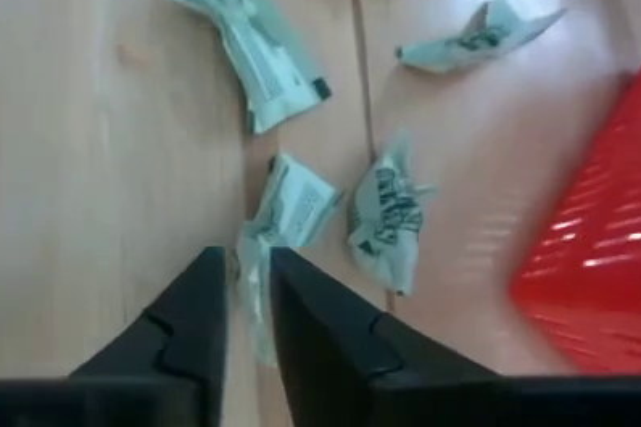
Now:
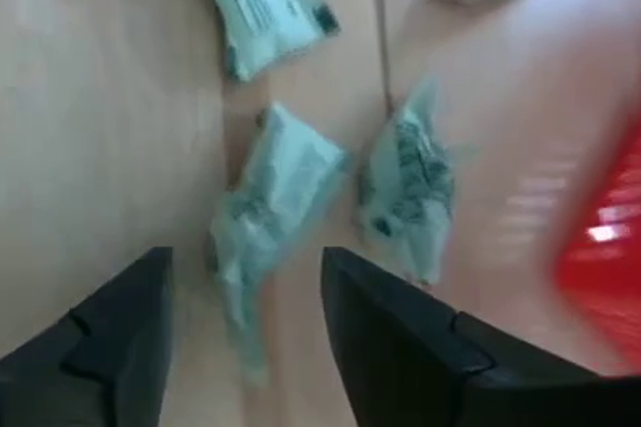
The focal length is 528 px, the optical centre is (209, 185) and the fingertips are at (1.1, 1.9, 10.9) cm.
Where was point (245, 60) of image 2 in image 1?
[260, 120]
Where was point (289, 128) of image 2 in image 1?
[293, 171]
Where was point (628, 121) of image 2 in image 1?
[570, 171]
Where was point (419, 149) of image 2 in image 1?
[395, 189]
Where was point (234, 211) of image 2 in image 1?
[253, 235]
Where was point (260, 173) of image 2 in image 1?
[272, 205]
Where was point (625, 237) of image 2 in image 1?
[560, 258]
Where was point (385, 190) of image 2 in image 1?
[368, 221]
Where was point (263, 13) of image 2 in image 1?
[273, 84]
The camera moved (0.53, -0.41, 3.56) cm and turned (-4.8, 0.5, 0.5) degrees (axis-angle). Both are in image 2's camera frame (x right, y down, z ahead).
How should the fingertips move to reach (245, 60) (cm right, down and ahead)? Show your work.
Match in image 1: (260, 120)
Lens distortion: small, but there's too little parallax to triangulate reliably
Estimated depth ≈ 11.6 cm
Right of the camera = (x - centre x) × depth / focal length = (245 - 209) × 11.6 / 528 = 0.8 cm
Down from the camera = (y - centre y) × depth / focal length = (60 - 185) × 11.6 / 528 = -2.7 cm
Offset = (right, down, depth) - fingertips = (0.8, -2.7, 11.6) - (1.1, 1.9, 10.9) = (-0.3, -4.6, 0.7) cm
Between the fingers? no
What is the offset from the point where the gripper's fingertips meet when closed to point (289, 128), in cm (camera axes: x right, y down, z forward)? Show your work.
Match in image 1: (293, 171)
Lens distortion: small
Without the rotation = (293, 171) rotated by (4.8, -0.5, -0.5) degrees = (288, 126)
Shift in y = 126 - 128 = -2 px, too small to triangulate
Estimated depth ≈ 11.5 cm
Right of the camera = (x - centre x) × depth / focal length = (289 - 209) × 11.5 / 528 = 1.7 cm
Down from the camera = (y - centre y) × depth / focal length = (128 - 185) × 11.5 / 528 = -1.2 cm
Offset = (right, down, depth) - fingertips = (1.7, -1.2, 11.5) - (1.1, 1.9, 10.9) = (0.6, -3.1, 0.6) cm
Between the fingers? no
